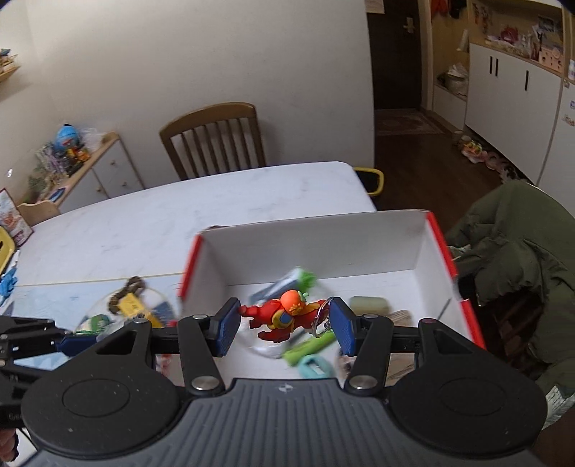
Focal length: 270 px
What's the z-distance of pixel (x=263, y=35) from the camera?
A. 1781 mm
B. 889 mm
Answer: B.
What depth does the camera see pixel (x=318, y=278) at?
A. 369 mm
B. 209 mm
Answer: A.
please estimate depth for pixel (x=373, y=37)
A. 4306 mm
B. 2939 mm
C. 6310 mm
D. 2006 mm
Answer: D.
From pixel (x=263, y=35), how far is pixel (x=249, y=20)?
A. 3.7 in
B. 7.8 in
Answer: A.
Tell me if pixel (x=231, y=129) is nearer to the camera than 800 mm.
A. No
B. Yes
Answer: A.
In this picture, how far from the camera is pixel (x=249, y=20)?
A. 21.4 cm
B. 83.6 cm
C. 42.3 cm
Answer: B.
